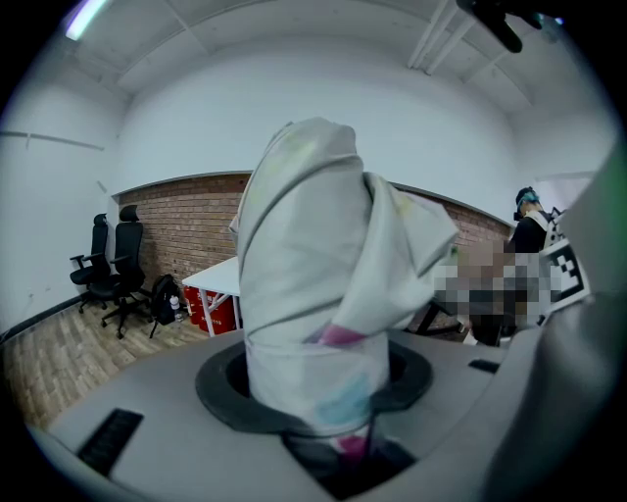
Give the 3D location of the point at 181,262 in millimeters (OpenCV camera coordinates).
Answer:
(-1386, 113, 1265)

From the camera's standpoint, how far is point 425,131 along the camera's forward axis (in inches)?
33.11

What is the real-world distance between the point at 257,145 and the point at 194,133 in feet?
2.328

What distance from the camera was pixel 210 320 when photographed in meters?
0.799

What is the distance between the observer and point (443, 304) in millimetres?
618

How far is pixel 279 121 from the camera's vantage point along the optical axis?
2.892 feet

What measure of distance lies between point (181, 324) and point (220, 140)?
181.1 cm

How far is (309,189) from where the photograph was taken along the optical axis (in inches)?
2.42

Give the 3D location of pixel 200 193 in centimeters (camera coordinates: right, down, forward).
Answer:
(-104.3, -53.9, 113.1)

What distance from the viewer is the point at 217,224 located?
3.857ft

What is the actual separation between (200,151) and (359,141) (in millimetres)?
1289

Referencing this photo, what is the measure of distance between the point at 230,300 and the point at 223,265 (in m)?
0.416

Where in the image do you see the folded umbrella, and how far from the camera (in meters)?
[314, 275], 0.059 meters

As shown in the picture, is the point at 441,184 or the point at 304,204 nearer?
the point at 304,204

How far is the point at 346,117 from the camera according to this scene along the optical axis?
2.823 feet

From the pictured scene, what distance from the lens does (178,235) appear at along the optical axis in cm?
121.7

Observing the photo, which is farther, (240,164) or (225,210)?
(225,210)

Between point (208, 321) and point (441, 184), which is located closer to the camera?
point (208, 321)
